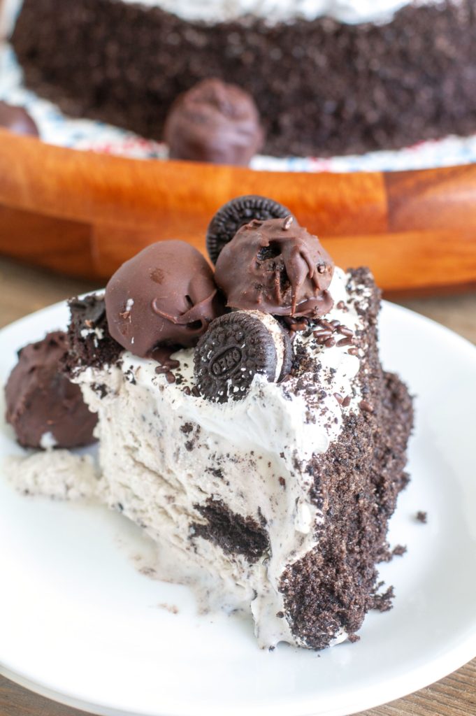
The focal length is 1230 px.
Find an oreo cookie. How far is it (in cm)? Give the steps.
Location: (240, 354)
Edges: (196, 382), (283, 328)
Span in the image = sqrt((283 - 196)^2 + (382 - 328)^2) = 102 px
Real span ≈ 2.8 cm
Depth = focal length * real span / span in the image = 1230 * 2.8 / 102 = 33.8 cm
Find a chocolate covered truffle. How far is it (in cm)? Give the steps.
Location: (276, 270)
Edges: (219, 256), (328, 284)
Span in the image = sqrt((328 - 219)^2 + (284 - 256)^2) = 113 px
Real span ≈ 3.3 cm
Depth = focal length * real span / span in the image = 1230 * 3.3 / 113 = 35.9 cm
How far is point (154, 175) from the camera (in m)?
0.501
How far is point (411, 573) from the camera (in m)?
0.371
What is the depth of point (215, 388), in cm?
34.5
